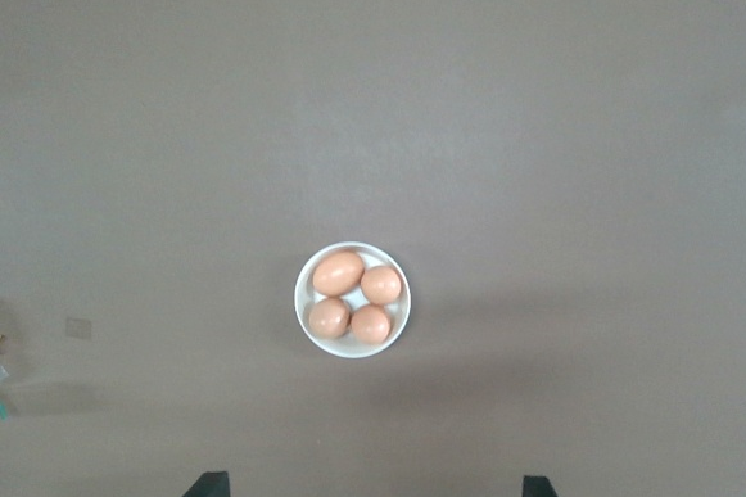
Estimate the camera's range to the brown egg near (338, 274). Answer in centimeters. approx. 51.5 cm
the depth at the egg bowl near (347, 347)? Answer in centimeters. approx. 52.7 cm
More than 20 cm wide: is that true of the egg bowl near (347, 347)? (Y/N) N
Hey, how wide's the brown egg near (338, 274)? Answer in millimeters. approx. 56 mm
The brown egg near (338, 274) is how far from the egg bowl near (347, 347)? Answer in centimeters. approx. 7.8 cm
